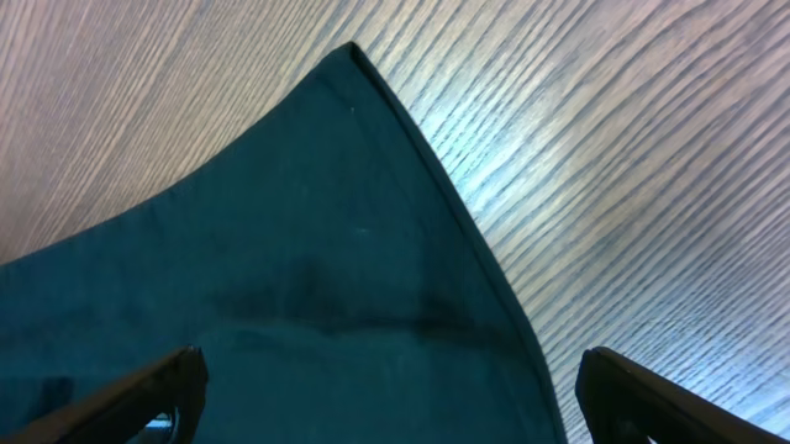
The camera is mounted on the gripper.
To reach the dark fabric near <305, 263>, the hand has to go left.
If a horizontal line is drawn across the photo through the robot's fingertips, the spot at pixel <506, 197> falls above it.
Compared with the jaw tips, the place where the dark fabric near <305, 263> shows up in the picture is higher.
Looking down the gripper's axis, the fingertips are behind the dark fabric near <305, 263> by 0.141 m.
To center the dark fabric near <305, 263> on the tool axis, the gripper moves 0.054 m left and 0.055 m down.
